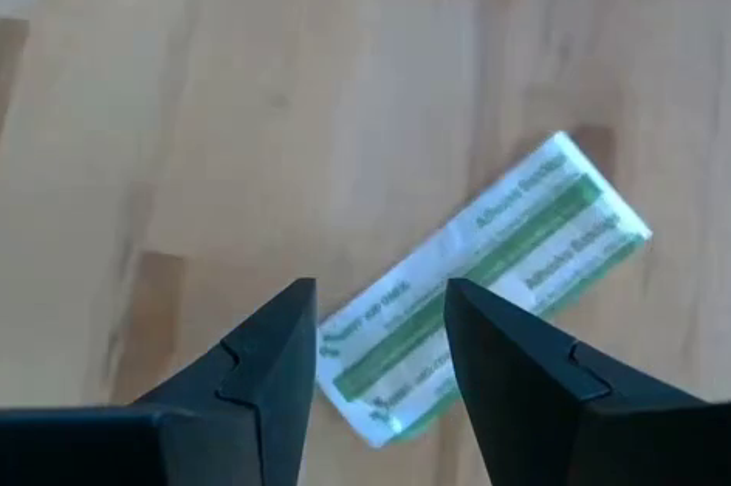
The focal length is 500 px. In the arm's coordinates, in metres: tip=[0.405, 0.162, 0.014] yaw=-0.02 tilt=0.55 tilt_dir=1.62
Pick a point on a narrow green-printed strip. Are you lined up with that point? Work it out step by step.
Narrow green-printed strip: pixel (353, 381)
Going straight down, the gripper lands at: (386, 300)
Offset right in the picture ≈ -0.009 m
Offset up in the picture ≈ -0.020 m
Picture right, in the arm's axes = (cos(yaw), sin(yaw)) = (cos(-0.02), sin(-0.02)) = (1.000, -0.020)
Picture up, in the arm's axes = (-sin(yaw), cos(yaw)) = (0.020, 1.000)
Move = offset right × picture right + offset up × picture up = -0.009 × (1.000, -0.020) + (-0.020) × (0.020, 1.000) = (-0.009, -0.020) m
New position = tip + move = (0.405, 0.162) + (-0.009, -0.020) = (0.396, 0.142) m
Distance to move = √((-0.009)² + (-0.020)²) = 0.022 m
Lined up (within 0.02 m)? 0.022 ≥ 0.02, so no
